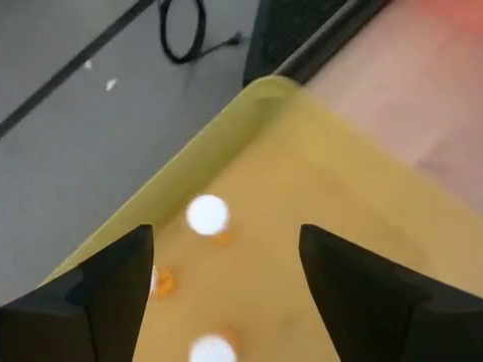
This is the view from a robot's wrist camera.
what sideways move puts the gripper in line with the round white cap near x=208, y=214 in centimetres? Reply in plain English.
0.4 centimeters left, approximately.
